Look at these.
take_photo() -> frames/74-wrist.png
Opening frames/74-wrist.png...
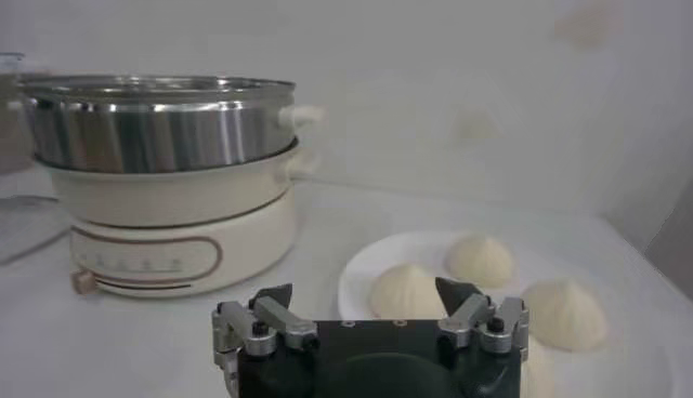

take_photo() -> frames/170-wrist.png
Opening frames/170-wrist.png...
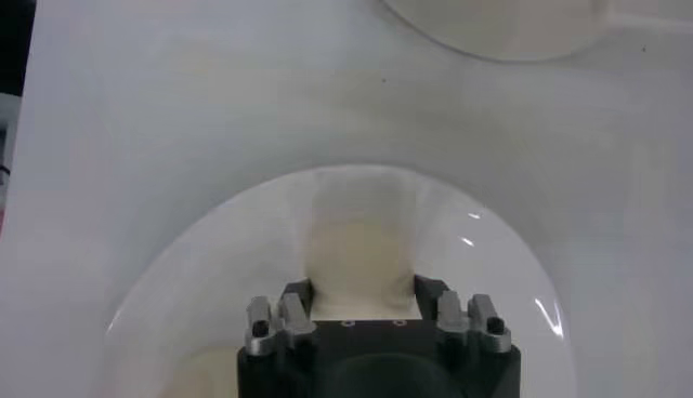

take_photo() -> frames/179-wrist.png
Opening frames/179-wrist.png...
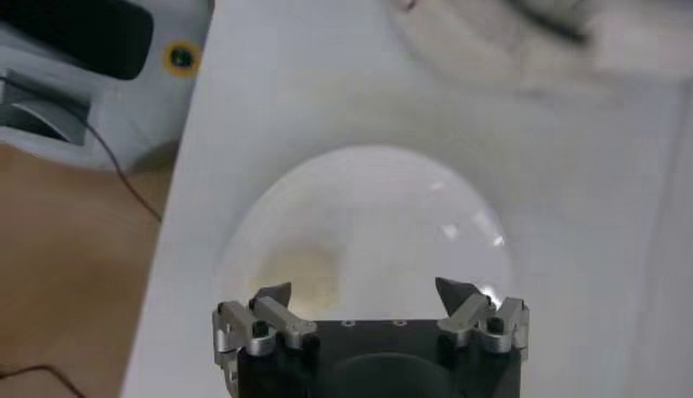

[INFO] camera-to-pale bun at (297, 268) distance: 14.6 in
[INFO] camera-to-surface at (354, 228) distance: 15.0 in
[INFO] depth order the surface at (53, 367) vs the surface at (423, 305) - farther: the surface at (53, 367)
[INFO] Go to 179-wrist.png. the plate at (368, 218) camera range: 15.1 in
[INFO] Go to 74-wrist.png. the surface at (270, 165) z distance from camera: 15.8 in
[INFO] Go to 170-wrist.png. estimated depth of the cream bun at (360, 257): 9.1 in
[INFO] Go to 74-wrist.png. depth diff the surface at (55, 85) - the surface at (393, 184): -12.8 in
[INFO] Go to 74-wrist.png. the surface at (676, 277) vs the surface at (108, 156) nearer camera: the surface at (108, 156)
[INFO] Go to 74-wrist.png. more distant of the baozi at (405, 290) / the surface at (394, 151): the surface at (394, 151)
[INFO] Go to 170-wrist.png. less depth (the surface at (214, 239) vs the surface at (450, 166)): the surface at (214, 239)
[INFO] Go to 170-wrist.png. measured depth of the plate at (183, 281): 8.5 in
